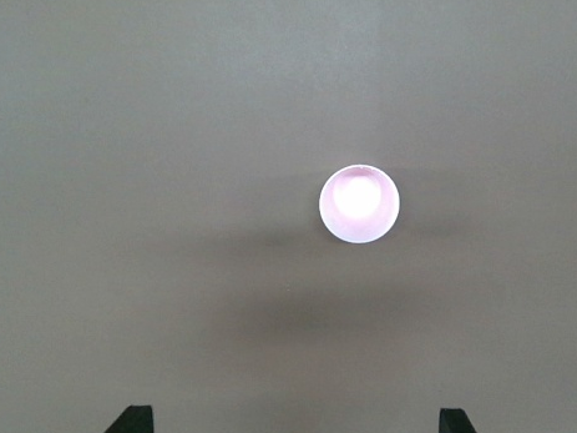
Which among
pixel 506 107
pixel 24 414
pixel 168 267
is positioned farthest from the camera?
pixel 24 414

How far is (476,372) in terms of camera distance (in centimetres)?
56.6

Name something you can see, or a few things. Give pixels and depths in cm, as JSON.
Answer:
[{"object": "pale round cup", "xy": [359, 204], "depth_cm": 51.2}]

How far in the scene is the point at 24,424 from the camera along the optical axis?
0.625 m

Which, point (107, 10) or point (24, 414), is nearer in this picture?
point (107, 10)

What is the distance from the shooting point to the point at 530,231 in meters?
0.532

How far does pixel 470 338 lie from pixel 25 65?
58.6cm

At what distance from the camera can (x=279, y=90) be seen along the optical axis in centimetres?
52.7

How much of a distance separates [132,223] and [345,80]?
0.945 feet

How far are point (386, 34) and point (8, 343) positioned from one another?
1.873 ft

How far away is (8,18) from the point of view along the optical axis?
53.6 cm

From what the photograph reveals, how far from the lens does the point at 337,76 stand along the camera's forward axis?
1.705ft

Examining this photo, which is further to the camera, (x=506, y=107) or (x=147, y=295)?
(x=147, y=295)

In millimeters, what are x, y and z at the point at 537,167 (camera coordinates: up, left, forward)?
(55, -278, 519)

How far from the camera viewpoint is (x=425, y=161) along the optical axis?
1.733 feet

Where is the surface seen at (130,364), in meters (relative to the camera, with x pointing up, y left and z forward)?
(-0.182, 0.192, 0.599)

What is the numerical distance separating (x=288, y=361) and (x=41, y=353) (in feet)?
0.988

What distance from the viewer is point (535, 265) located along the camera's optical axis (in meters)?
0.538
